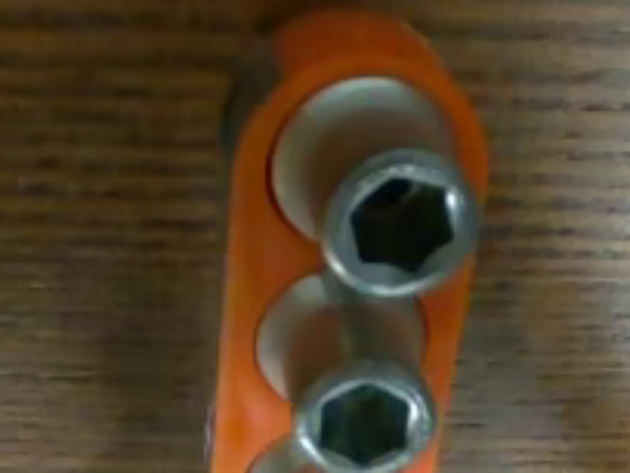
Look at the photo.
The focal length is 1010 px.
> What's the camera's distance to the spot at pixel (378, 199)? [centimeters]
6 cm.
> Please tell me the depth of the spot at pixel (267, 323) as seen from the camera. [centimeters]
7 cm.
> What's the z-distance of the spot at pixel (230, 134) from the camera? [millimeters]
67 mm.
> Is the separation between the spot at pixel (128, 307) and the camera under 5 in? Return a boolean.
True
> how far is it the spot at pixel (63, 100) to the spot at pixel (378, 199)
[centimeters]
3 cm.
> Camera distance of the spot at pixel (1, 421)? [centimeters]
8 cm.
